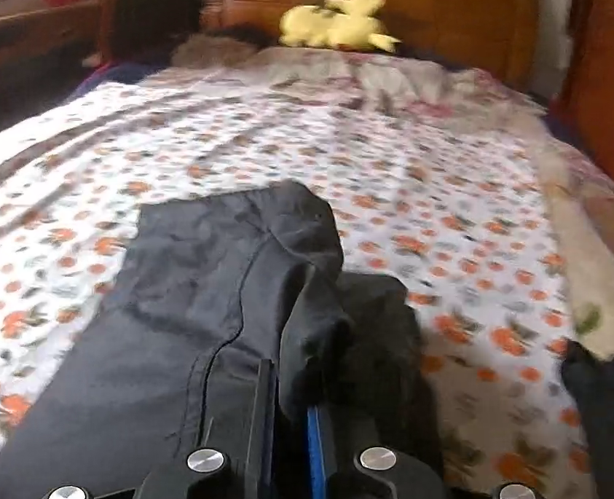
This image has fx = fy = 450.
1. need distance pixel [213, 89] to pixel [454, 156]
(Unit: cm)
71.2 cm
2. Could you estimate how far pixel [175, 152] is from the camera (cm)?
77.4 cm
3. the depth at pixel [550, 189] (cm)?
70.3 cm
